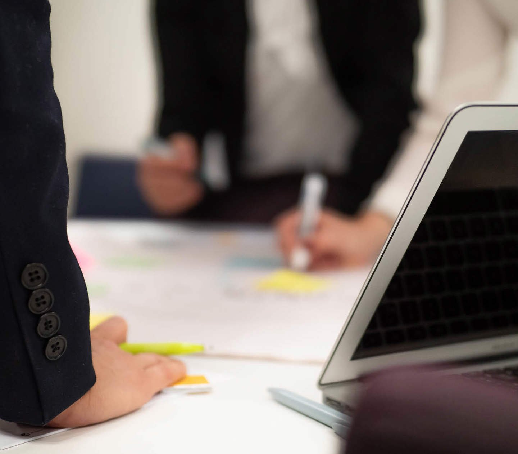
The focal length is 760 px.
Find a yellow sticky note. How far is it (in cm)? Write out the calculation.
Position in the image: (291, 282)
Opposite edges: (257, 281), (328, 284)
Apparent size = sqrt((328 - 257)^2 + (284 - 281)^2) = 71 px
Actual size: about 8.7 cm
Distance = focal length * actual size / apparent size = 760 * 8.7 / 71 = 93.1 cm
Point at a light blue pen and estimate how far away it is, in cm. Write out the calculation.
Position in the image: (313, 410)
Opposite edges: (268, 388), (348, 426)
Apparent size = sqrt((348 - 268)^2 + (426 - 388)^2) = 89 px
Actual size: about 7.0 cm
Distance = focal length * actual size / apparent size = 760 * 7.0 / 89 = 59.8 cm
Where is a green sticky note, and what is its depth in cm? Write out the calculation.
Position in the image: (133, 261)
Opposite edges: (105, 261), (162, 262)
Apparent size = sqrt((162 - 105)^2 + (262 - 261)^2) = 57 px
Actual size: about 7.5 cm
Distance = focal length * actual size / apparent size = 760 * 7.5 / 57 = 100.0 cm
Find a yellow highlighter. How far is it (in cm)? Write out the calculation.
Position in the image: (163, 348)
Opposite edges: (119, 346), (203, 348)
Apparent size = sqrt((203 - 119)^2 + (348 - 346)^2) = 84 px
Actual size: about 7.2 cm
Distance = focal length * actual size / apparent size = 760 * 7.2 / 84 = 65.1 cm
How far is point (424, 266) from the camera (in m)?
0.637
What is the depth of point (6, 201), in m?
0.531
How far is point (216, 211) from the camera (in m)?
1.392
